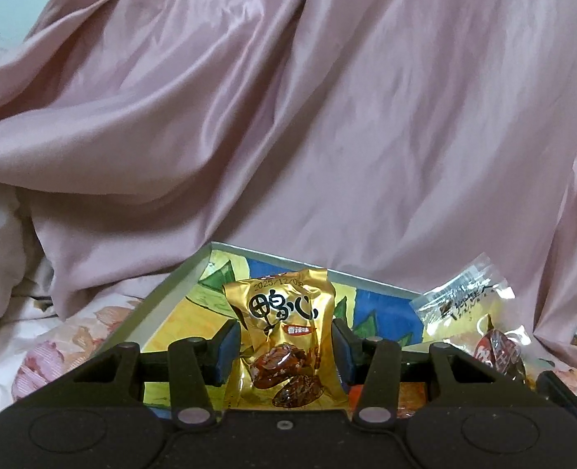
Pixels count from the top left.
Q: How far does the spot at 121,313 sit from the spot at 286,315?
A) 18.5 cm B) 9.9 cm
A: A) 18.5 cm
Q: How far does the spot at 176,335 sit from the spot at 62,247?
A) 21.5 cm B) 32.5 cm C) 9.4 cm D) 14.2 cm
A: D) 14.2 cm
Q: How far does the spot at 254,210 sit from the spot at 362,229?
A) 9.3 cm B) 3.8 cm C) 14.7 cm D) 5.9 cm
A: C) 14.7 cm
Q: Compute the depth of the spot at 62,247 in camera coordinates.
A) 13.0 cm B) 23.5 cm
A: B) 23.5 cm
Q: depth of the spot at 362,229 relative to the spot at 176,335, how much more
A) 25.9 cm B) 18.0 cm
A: B) 18.0 cm
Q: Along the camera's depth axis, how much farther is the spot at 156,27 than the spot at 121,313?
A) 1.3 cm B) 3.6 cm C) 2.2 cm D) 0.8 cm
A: B) 3.6 cm
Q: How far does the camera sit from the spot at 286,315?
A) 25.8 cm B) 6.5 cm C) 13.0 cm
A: C) 13.0 cm
